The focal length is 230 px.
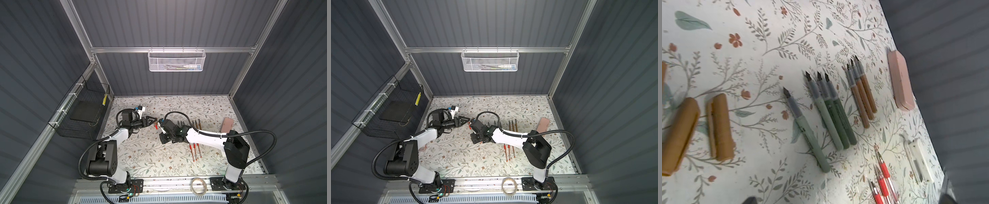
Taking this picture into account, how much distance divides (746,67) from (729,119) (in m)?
0.067

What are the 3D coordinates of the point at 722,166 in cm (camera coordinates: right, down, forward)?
(-9.0, 5.3, 22.0)

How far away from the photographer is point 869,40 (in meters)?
0.570

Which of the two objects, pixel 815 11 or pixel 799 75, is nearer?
pixel 799 75

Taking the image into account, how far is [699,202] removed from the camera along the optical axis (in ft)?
0.657

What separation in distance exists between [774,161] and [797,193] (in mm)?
47

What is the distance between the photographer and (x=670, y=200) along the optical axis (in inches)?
7.35

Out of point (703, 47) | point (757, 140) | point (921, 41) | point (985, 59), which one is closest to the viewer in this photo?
point (703, 47)

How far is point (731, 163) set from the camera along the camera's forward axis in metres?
0.227

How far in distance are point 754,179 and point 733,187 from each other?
0.071ft

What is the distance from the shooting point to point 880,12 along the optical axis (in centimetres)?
71.4

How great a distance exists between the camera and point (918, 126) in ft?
2.257

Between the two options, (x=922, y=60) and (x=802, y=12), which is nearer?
(x=802, y=12)

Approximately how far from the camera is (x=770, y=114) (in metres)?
0.273

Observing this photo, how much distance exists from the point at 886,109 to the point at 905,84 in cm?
11.6

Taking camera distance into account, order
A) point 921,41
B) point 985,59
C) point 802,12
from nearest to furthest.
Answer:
point 802,12
point 985,59
point 921,41

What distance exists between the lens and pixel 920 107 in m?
0.793

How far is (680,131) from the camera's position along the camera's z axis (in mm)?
192

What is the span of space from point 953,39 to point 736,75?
2.269 ft

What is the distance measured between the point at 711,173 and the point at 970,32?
757 millimetres

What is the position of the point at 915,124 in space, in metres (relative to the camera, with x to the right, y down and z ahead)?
(0.276, 0.061, 0.672)

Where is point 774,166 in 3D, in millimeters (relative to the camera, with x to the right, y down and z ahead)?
(-53, 64, 262)

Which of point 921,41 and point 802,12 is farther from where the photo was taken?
point 921,41
